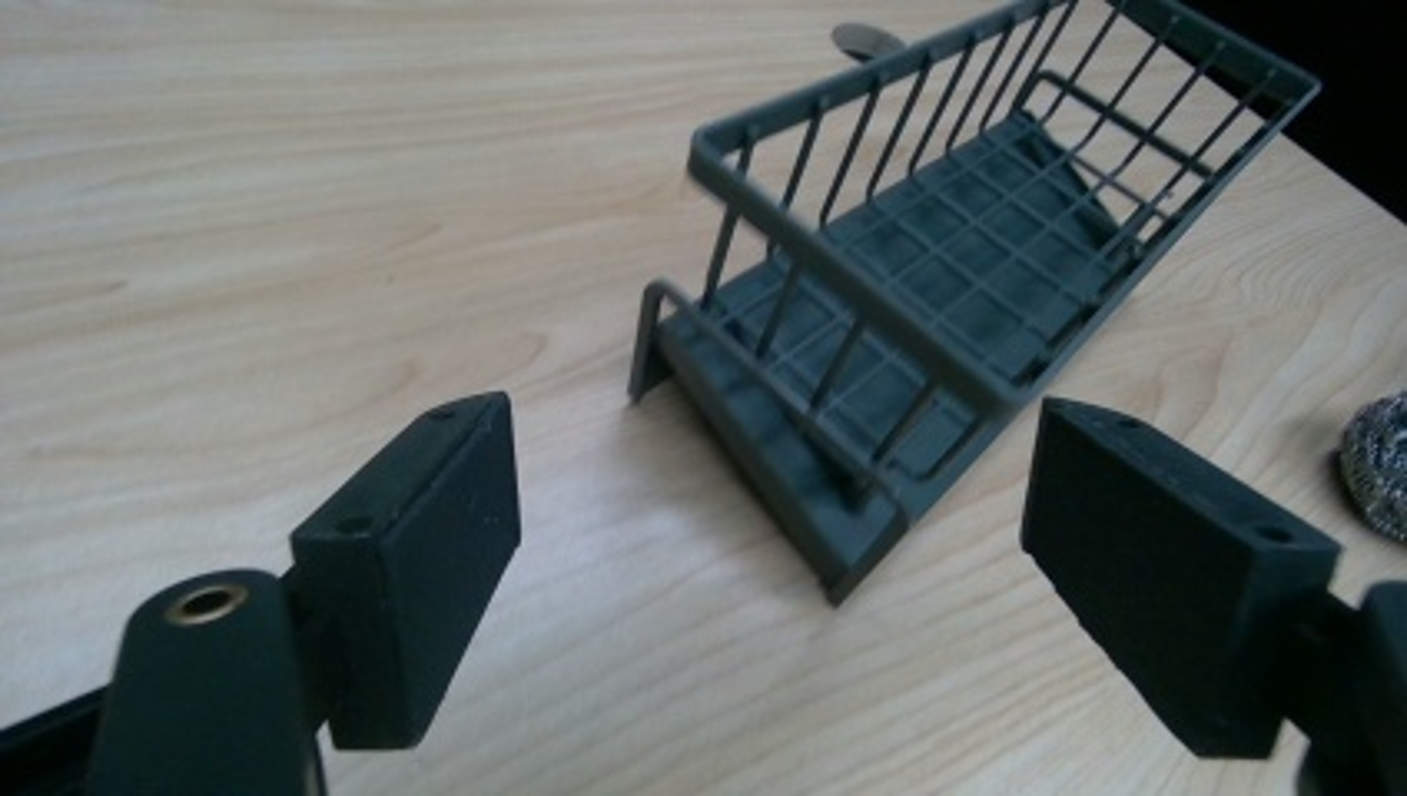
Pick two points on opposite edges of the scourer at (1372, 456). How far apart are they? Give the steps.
True span ≈ 4.9 cm
Endpoints: (1372, 402), (1372, 529)
Apparent span = 529 - 402 = 127 px
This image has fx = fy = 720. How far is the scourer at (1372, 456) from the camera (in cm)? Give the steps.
Distance from the camera = focal length × true span / apparent span = 720 × 4.9 / 127 = 27.8 cm
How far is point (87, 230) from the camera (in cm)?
23.6
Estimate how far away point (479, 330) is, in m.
0.245
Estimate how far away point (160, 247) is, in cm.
23.8
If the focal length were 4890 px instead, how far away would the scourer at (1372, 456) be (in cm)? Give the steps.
Distance from the camera = focal length × true span / apparent span = 4890 × 4.9 / 127 = 188.7 cm
